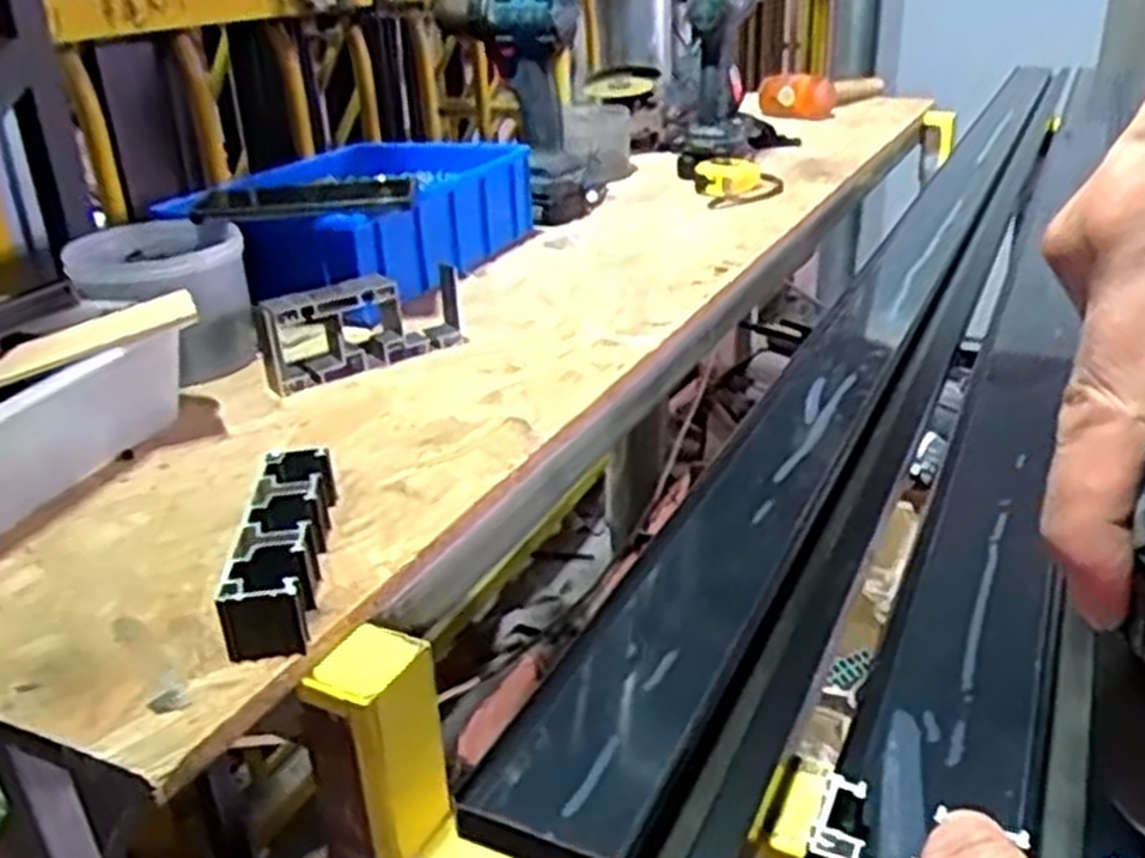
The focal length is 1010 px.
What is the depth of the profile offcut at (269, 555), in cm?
47.2
